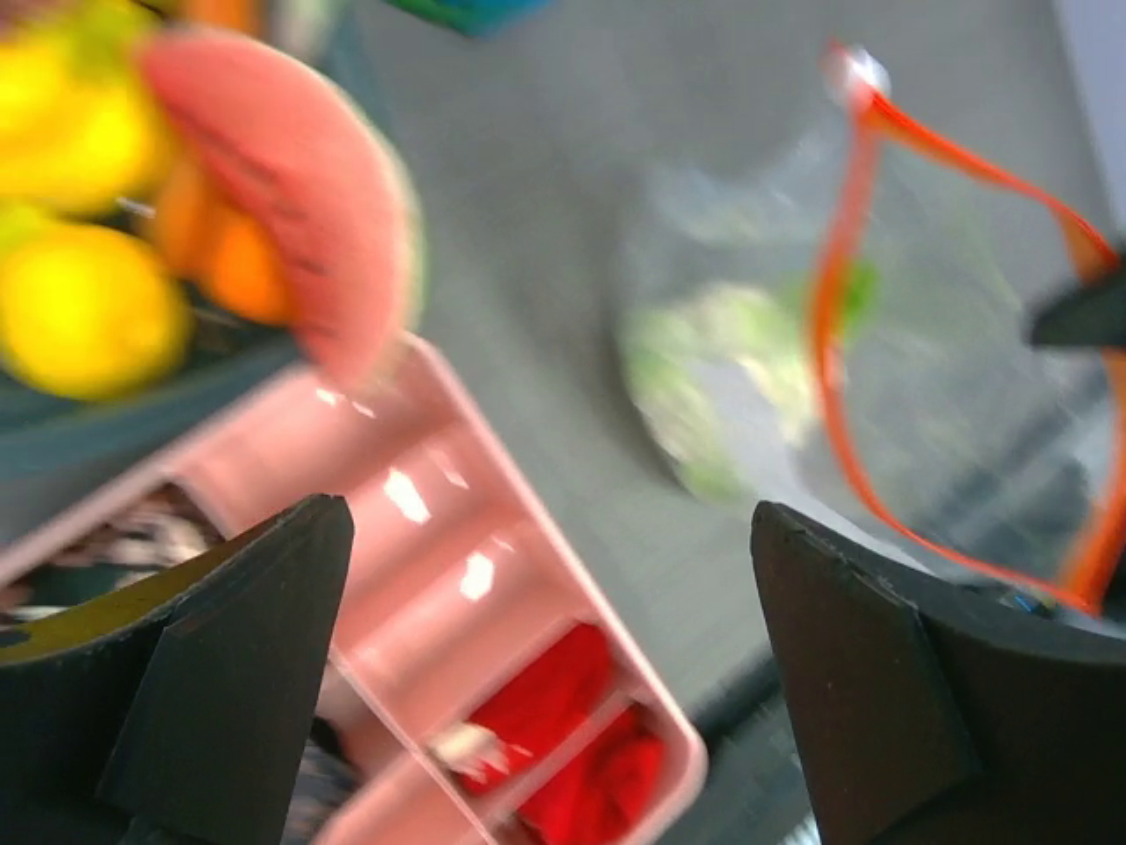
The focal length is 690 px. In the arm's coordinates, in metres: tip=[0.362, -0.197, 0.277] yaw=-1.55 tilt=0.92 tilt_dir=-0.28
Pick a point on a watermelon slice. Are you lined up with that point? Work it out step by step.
Watermelon slice: pixel (301, 196)
Going straight down, the gripper lands at: (386, 452)
Error right in the picture ≈ -0.048 m
Error up in the picture ≈ 0.106 m
Picture right, in the arm's axes = (cos(yaw), sin(yaw)) = (cos(-1.55), sin(-1.55)) = (0.021, -1.000)
Picture up, in the arm's axes = (-sin(yaw), cos(yaw)) = (1.000, 0.021)
Move = error right × picture right + error up × picture up = -0.048 × (0.021, -1.000) + 0.106 × (1.000, 0.021) = (0.105, 0.050) m
Goal = tip + move = (0.362, -0.197) + (0.105, 0.050) = (0.467, -0.147) m
Distance to move = √(0.105² + 0.050²) = 0.116 m
Lined up (within 0.02 m)? 0.116 ≥ 0.02, so no
